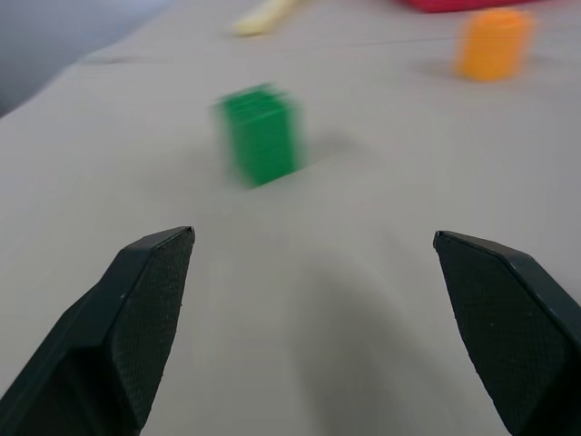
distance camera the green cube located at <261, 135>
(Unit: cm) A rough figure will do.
Somewhere near 17 centimeters.
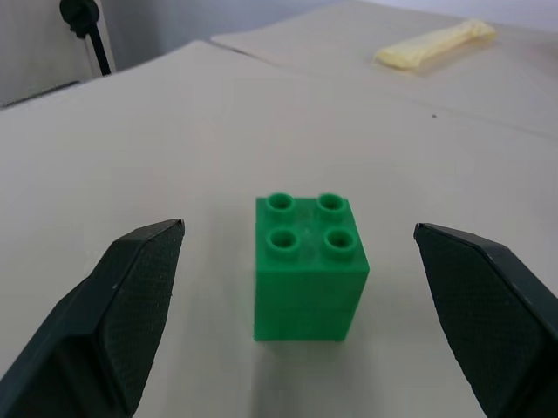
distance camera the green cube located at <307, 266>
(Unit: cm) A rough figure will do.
Somewhere near 9 centimeters.
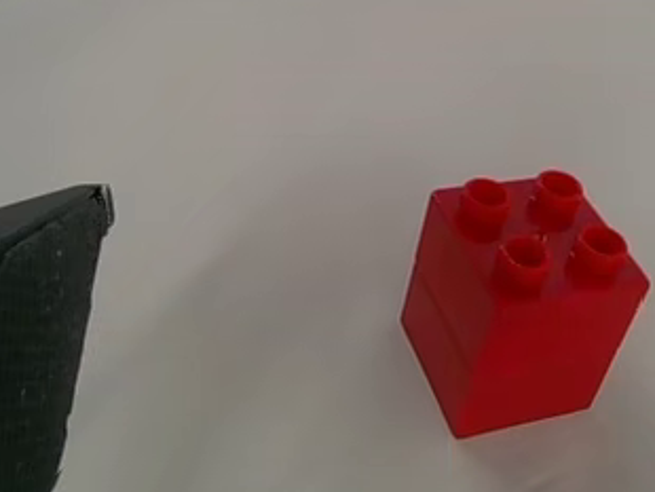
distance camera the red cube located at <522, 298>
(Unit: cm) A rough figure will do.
Somewhere near 14 centimeters.
